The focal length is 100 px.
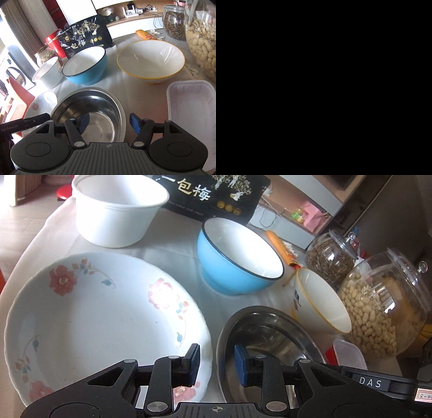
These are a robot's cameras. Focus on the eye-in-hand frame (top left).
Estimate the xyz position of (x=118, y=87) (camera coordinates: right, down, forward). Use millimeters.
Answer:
(24, -7, 256)

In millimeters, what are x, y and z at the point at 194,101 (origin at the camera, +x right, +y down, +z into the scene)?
(186, 23, 160)

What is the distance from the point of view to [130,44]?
244mm

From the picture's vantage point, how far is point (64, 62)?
19.19 inches

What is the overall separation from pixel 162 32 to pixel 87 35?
358 millimetres

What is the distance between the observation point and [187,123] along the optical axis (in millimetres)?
142

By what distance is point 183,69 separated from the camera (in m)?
0.21

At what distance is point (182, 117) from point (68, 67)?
1.095 ft

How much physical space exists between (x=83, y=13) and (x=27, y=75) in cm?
135.3

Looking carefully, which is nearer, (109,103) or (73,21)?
(109,103)

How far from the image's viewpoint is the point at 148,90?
0.22 metres

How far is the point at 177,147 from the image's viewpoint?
0.04 m

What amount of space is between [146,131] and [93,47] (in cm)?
29.9

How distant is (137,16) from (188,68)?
5.121ft

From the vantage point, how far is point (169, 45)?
7.92 inches

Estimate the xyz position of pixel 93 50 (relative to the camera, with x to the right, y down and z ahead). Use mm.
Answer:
(-52, -133, 306)

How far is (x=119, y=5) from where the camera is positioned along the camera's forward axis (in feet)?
4.02

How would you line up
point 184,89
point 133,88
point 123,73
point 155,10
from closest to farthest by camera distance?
point 184,89
point 133,88
point 123,73
point 155,10

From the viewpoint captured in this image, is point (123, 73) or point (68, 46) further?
point (68, 46)

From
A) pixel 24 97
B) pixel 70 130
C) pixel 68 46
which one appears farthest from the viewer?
pixel 24 97

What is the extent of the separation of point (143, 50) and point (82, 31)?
0.928 ft

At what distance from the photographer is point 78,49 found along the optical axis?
1.387 feet

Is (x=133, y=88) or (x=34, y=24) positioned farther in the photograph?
(x=34, y=24)
